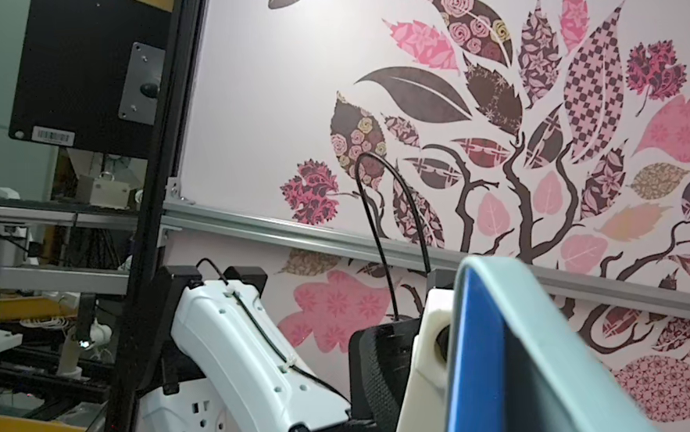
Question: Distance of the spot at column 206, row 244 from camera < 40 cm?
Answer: no

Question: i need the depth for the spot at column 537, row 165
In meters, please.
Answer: 0.706 m

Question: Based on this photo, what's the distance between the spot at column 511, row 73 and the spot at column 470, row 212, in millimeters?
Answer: 191 mm

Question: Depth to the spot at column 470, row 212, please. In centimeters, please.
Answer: 72.4 cm

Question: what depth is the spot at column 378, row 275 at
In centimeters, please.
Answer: 74.8 cm

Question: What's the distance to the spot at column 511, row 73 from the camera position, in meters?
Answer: 0.708 m

